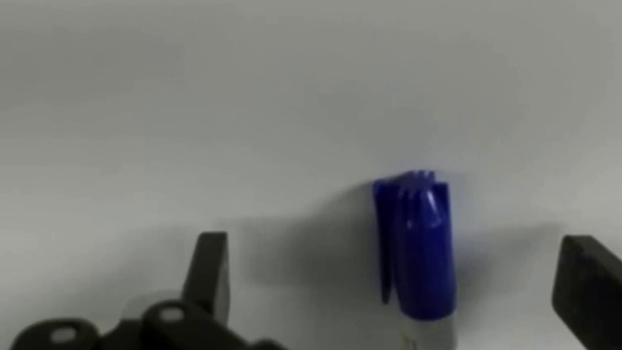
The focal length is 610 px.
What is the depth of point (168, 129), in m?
0.16
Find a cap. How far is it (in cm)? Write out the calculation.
Pixel: (413, 216)
Opposite edges: (379, 249), (452, 243)
Size in the image = √((452 - 379)² + (249 - 243)²) = 73 px
Real size ≈ 2.0 cm
Distance = focal length × real size / size in the image = 610 × 2.0 / 73 = 16.7 cm
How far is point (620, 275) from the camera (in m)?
0.13
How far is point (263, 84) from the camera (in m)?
0.15
